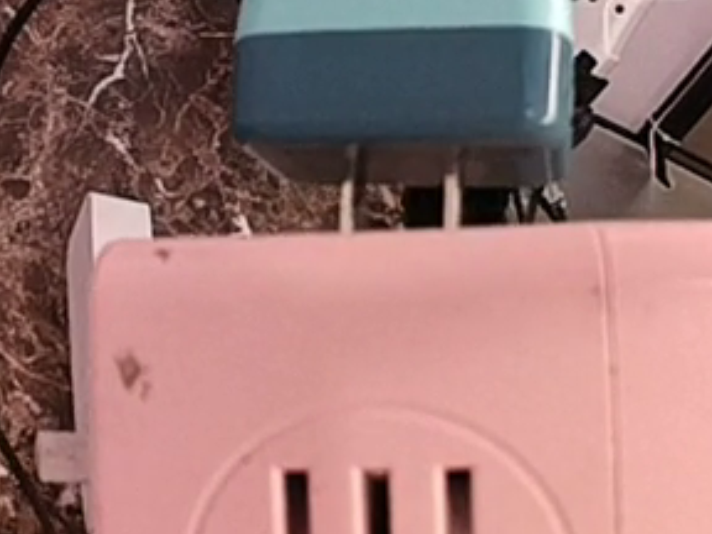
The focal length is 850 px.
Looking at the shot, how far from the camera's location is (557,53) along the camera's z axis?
0.092 m

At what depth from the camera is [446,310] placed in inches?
2.56

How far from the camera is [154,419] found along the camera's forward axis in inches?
2.63

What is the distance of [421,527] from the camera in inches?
2.49

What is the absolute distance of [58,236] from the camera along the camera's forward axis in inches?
16.97

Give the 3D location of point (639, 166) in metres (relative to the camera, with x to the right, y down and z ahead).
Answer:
(0.278, -0.096, 0.799)

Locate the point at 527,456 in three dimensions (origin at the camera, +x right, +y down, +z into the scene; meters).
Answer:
(0.013, 0.014, 0.063)

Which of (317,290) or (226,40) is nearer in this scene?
(317,290)

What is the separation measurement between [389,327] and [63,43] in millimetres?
522

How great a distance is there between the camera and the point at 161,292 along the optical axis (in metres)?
0.068

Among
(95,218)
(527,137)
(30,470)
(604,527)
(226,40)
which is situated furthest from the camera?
(226,40)

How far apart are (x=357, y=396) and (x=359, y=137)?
3.9cm

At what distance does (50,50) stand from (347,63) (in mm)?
479

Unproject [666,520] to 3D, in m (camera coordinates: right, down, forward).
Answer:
(0.023, 0.020, 0.061)

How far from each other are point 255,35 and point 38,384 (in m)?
0.317

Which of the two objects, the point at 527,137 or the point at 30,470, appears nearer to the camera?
the point at 527,137

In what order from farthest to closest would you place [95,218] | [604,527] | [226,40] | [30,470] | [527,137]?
1. [226,40]
2. [95,218]
3. [30,470]
4. [527,137]
5. [604,527]

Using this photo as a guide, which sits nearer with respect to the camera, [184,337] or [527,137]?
[184,337]

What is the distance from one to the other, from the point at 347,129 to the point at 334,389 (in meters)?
0.039

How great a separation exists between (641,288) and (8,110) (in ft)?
1.549

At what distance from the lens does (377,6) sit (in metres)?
0.095

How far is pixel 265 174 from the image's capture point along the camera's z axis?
54.1 cm

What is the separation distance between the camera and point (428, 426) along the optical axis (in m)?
0.064
